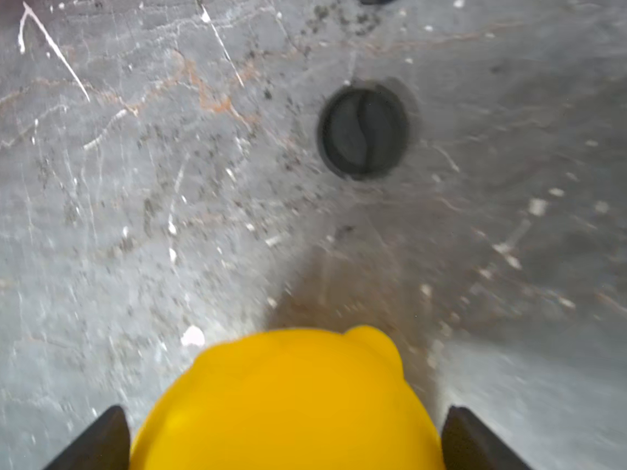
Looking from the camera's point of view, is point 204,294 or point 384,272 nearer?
point 384,272

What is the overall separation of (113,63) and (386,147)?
5.60 inches

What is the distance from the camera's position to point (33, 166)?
0.196 m

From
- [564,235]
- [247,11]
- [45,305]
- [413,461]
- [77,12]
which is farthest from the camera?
[45,305]

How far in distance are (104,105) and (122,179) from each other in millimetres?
37

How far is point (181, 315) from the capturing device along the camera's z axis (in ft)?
0.591

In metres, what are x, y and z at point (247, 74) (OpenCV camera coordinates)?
(-0.030, -0.067, 0.160)

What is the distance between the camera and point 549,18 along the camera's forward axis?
13.1 cm

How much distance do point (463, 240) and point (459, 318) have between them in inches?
1.12

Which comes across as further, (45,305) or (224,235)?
(45,305)

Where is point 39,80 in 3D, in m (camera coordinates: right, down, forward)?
(-0.151, -0.079, 0.190)

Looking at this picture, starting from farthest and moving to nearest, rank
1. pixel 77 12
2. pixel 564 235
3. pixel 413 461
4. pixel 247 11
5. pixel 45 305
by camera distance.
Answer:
1. pixel 45 305
2. pixel 77 12
3. pixel 247 11
4. pixel 564 235
5. pixel 413 461

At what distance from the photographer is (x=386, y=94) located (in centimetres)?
14.6

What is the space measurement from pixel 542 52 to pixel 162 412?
16.0 centimetres

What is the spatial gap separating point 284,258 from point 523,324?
0.313ft

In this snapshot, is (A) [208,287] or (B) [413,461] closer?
(B) [413,461]

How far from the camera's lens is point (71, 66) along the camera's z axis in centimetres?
18.3

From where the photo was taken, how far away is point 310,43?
0.152 metres

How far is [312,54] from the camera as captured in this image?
152mm

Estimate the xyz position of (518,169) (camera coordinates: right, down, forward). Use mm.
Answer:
(74, -23, 138)

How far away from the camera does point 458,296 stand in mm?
148

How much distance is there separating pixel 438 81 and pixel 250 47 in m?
0.081

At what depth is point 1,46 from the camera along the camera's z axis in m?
0.194
